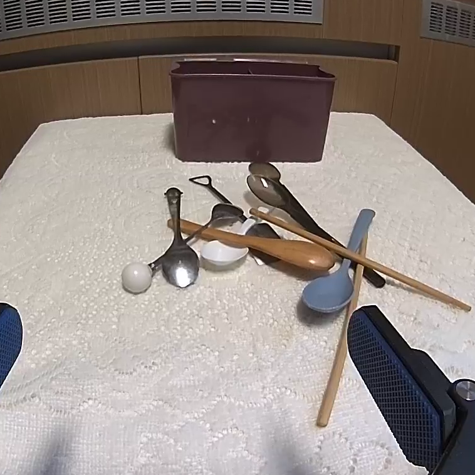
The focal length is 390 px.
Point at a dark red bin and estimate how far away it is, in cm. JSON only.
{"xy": [235, 108], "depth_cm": 41.2}
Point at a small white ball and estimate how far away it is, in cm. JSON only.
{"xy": [138, 275], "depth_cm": 27.0}
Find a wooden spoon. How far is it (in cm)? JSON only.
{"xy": [298, 252], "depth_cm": 27.4}
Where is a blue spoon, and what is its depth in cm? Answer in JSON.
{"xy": [326, 294], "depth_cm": 24.7}
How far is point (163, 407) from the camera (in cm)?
19.1
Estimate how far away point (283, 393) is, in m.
0.194
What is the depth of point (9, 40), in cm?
53.5
